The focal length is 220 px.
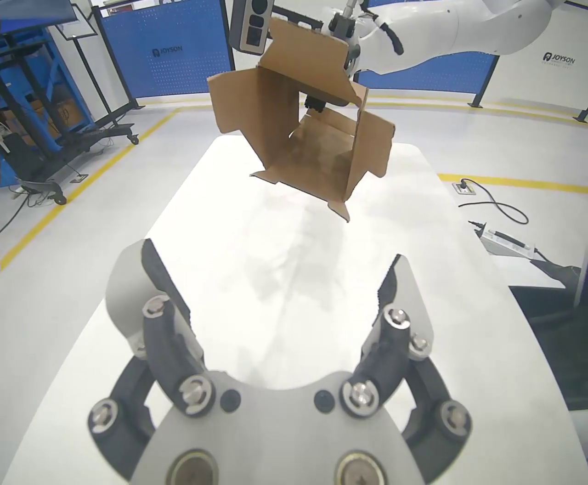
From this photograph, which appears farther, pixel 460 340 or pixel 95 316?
pixel 95 316

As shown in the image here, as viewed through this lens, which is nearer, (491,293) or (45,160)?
(491,293)

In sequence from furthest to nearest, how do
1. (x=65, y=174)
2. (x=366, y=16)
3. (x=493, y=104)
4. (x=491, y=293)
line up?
(x=493, y=104) → (x=65, y=174) → (x=491, y=293) → (x=366, y=16)

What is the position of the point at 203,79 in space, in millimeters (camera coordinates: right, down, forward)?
(-970, -2086, 2649)

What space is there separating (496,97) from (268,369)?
3.913m

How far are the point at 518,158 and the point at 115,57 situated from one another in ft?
14.589

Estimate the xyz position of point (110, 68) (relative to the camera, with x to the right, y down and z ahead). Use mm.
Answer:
(-2154, -2252, 2562)

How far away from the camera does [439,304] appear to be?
0.292 metres

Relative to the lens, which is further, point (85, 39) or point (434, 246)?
point (85, 39)

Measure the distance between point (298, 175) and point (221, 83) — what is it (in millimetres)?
95

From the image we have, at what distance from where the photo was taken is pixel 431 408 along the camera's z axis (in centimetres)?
6.4

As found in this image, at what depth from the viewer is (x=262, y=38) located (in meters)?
0.234

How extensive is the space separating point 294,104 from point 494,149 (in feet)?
8.199

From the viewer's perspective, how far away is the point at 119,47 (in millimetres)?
2440

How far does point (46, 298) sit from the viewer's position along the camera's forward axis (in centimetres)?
101.9

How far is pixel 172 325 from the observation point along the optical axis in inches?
2.83

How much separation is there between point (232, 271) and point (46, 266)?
1503 mm

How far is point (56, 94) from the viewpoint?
1.890m

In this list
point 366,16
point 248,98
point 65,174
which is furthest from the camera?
point 65,174

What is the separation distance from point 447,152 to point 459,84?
58.70 inches

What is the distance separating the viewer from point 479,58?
2158mm

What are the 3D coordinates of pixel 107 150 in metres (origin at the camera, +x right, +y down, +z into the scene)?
(-1.755, -0.970, 2.127)

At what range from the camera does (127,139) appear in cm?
226.7
